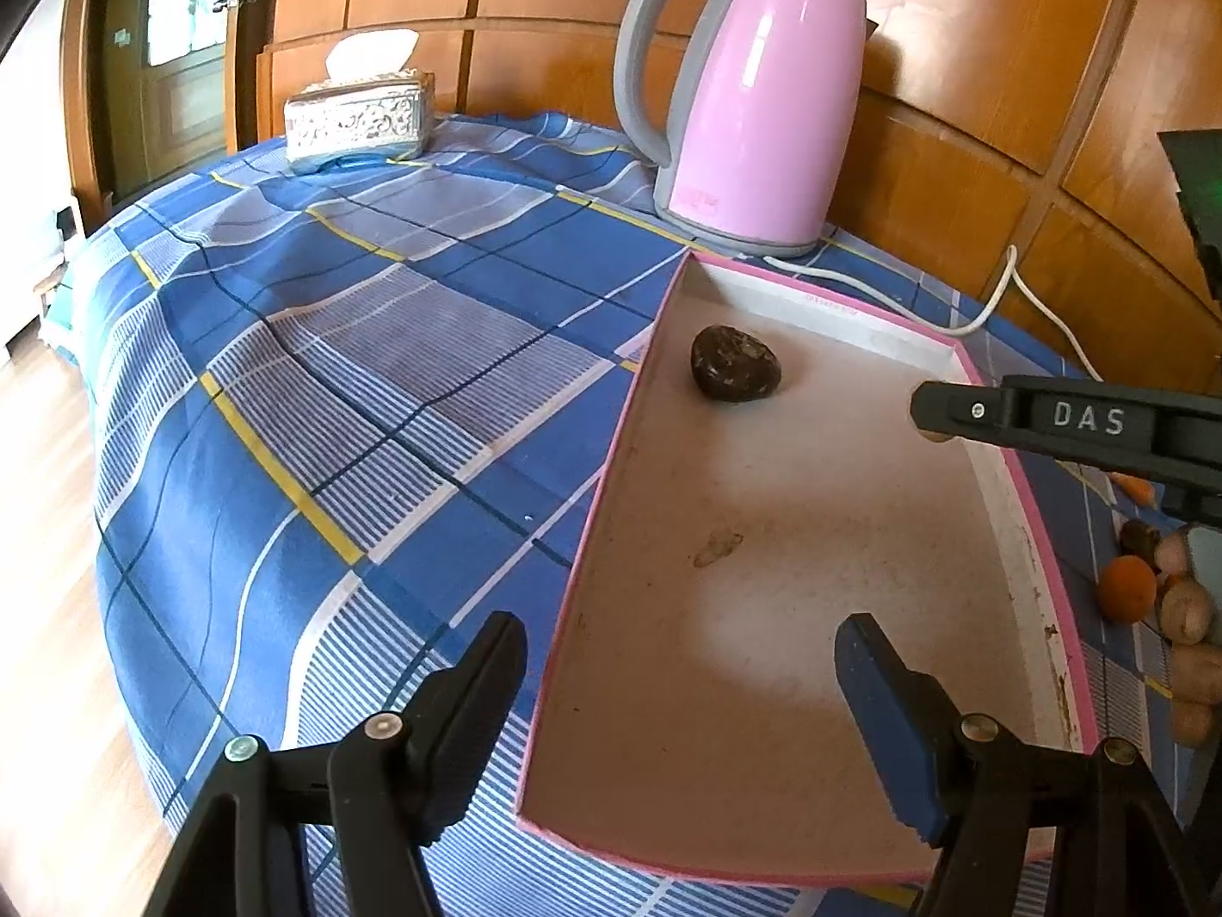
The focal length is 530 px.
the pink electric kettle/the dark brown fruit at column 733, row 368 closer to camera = the dark brown fruit
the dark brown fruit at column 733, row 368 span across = 43 millimetres
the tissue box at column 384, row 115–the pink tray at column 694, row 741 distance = 617 millimetres
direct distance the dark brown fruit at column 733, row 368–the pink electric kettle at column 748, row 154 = 204 millimetres
